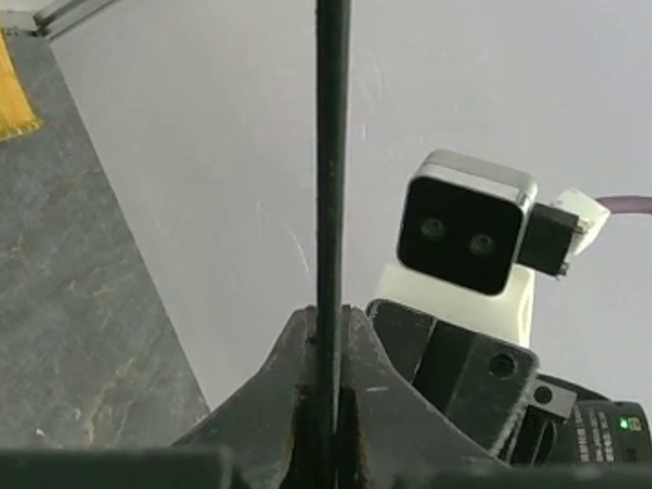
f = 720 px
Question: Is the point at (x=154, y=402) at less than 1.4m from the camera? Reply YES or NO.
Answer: YES.

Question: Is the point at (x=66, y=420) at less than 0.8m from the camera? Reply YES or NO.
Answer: YES.

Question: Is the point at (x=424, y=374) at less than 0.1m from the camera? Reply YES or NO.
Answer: NO.

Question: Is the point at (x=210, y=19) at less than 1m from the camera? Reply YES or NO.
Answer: YES.

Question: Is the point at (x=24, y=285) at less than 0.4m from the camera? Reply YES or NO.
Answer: NO.

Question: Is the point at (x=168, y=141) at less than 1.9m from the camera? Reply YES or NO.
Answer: YES.

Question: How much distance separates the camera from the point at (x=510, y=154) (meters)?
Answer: 0.716

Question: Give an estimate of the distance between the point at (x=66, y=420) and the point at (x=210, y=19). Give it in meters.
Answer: 0.442

